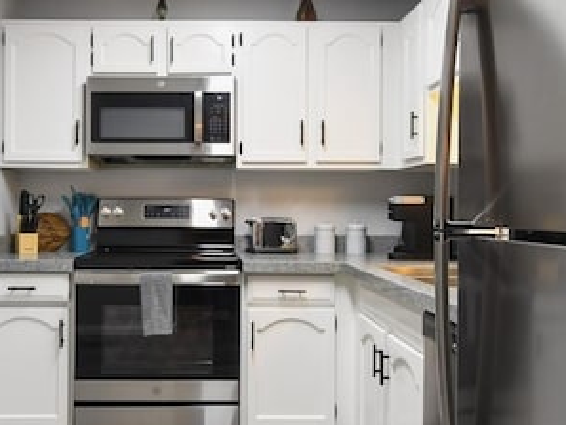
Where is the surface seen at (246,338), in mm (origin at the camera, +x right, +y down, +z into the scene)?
(-184, 599, 2925)

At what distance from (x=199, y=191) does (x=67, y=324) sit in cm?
109

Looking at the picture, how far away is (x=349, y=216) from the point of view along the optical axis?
142 inches

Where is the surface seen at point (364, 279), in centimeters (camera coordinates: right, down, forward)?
(33, 27, 260)

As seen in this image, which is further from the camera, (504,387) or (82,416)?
(82,416)

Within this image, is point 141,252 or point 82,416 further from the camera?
point 141,252

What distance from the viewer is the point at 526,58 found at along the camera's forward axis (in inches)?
29.0

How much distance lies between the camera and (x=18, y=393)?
9.01 ft

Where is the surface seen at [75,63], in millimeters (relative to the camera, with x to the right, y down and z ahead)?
(-1100, -786, 3068)

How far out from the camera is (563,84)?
2.22ft

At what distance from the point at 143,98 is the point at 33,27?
27.9 inches

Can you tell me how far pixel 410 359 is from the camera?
2.12 m

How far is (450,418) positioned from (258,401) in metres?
2.18

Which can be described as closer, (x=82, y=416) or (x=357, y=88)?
(x=82, y=416)

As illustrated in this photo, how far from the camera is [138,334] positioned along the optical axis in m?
2.83

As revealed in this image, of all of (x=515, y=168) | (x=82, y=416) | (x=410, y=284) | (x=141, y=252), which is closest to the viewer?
(x=515, y=168)

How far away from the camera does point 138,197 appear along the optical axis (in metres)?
3.40

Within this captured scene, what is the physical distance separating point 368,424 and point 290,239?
3.36 feet

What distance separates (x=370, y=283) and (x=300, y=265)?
50 cm

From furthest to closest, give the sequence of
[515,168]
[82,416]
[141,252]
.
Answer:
[141,252] > [82,416] > [515,168]

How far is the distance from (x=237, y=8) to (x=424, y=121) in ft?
4.41

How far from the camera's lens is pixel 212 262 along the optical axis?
2969 mm

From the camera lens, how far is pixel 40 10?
335 cm
